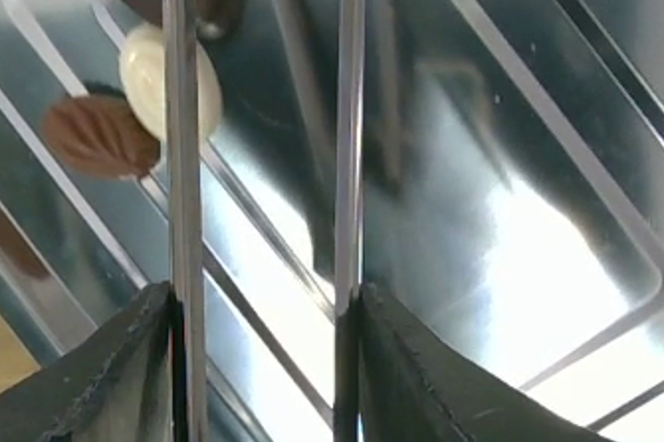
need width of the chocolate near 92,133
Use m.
0.033 m

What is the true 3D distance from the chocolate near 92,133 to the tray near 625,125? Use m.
0.151 m

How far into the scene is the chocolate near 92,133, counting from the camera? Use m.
0.231 m

